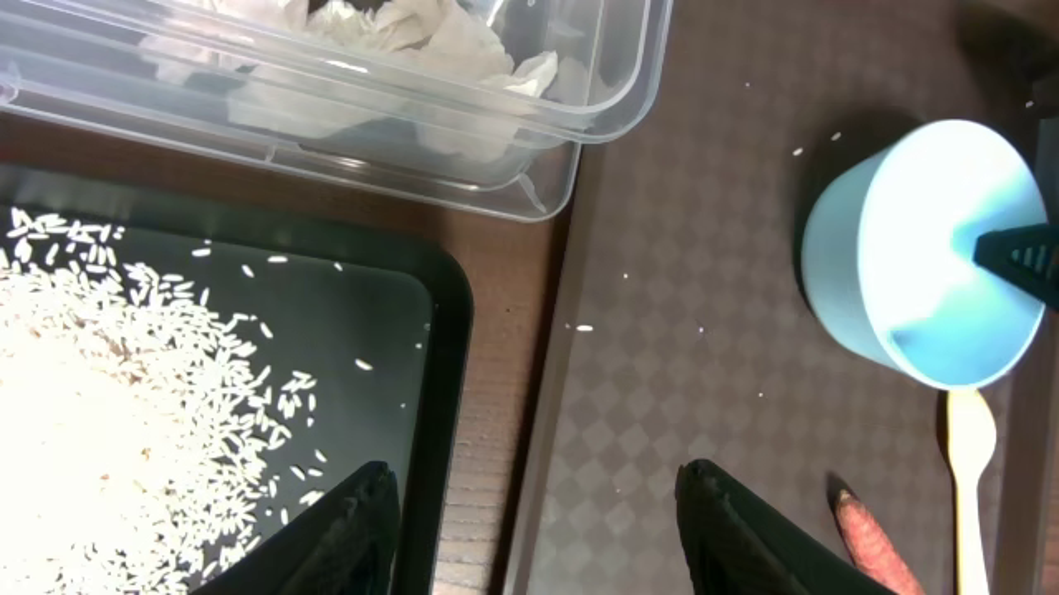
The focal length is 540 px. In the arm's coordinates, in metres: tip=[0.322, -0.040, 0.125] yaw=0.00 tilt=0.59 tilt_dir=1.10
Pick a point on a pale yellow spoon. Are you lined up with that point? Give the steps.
Pale yellow spoon: pixel (972, 423)
Spot straight below the gripper: (441, 401)
Error right in the image ≈ 0.289 m
Error up in the image ≈ -0.020 m
Image right, in the arm's axes = (cos(yaw), sin(yaw)) = (cos(0.00), sin(0.00)) = (1.000, 0.000)
Image up, in the arm's axes = (-sin(yaw), cos(yaw)) = (0.000, 1.000)
Move = error right · image right + error up · image up = 0.289 · (1.000, 0.000) + (-0.020) · (0.000, 1.000) = (0.289, -0.020) m
Goal = tip + move = (0.322, -0.040) + (0.289, -0.020) = (0.611, -0.060) m
Length of the move = √(0.289² + (-0.020)²) = 0.290 m
Lined up (within 0.02 m)? 0.290 ≥ 0.02, so no
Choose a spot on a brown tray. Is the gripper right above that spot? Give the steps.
Brown tray: pixel (707, 372)
Spot straight below the gripper: (441, 401)
Error right in the image ≈ 0.126 m
Error up in the image ≈ 0.010 m
Image right, in the arm's axes = (cos(yaw), sin(yaw)) = (cos(0.00), sin(0.00)) = (1.000, 0.000)
Image up, in the arm's axes = (-sin(yaw), cos(yaw)) = (0.000, 1.000)
Move = error right · image right + error up · image up = 0.126 · (1.000, 0.000) + 0.010 · (0.000, 1.000) = (0.126, 0.010) m
Goal = tip + move = (0.322, -0.040) + (0.126, 0.010) = (0.448, -0.030) m
Length of the move = √(0.126² + 0.010²) = 0.126 m
Lined up (within 0.02 m)? 0.126 ≥ 0.02, so no
